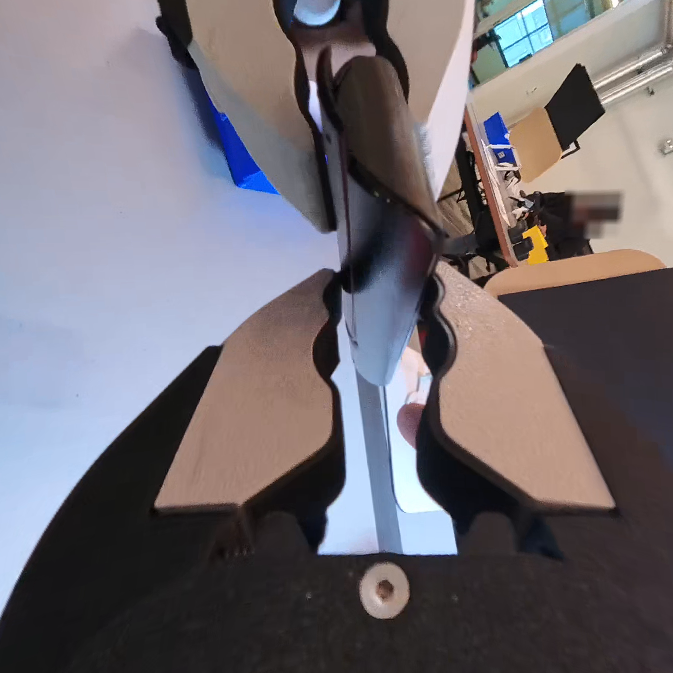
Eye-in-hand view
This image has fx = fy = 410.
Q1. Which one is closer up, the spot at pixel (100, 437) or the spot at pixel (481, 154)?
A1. The spot at pixel (100, 437).

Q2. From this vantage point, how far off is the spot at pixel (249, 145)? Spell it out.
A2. One hundred six millimetres.

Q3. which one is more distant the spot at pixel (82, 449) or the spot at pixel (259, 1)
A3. The spot at pixel (82, 449).

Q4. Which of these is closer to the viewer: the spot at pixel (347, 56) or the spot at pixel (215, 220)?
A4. The spot at pixel (347, 56).

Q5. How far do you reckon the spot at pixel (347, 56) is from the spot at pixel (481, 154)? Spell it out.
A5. One thousand nine hundred sixty-one millimetres.

